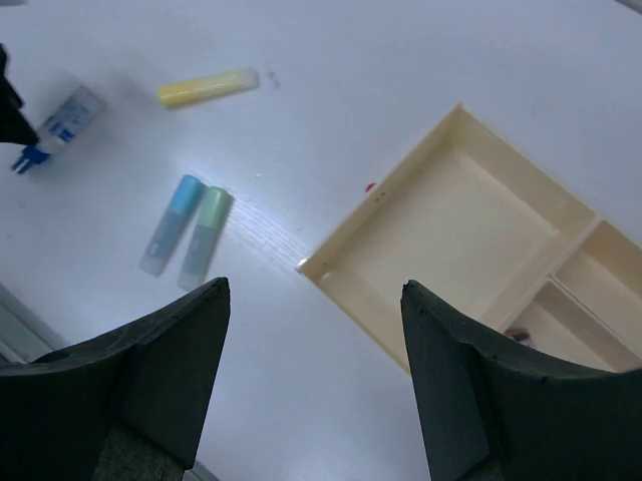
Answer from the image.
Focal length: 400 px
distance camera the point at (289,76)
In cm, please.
Approx. 47.1 cm

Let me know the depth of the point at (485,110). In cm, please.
Approx. 44.5 cm

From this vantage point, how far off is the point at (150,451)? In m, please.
Approx. 0.086 m

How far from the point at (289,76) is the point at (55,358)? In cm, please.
Approx. 45.1 cm

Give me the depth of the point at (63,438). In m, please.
Approx. 0.060 m

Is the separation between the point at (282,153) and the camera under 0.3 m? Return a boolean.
False

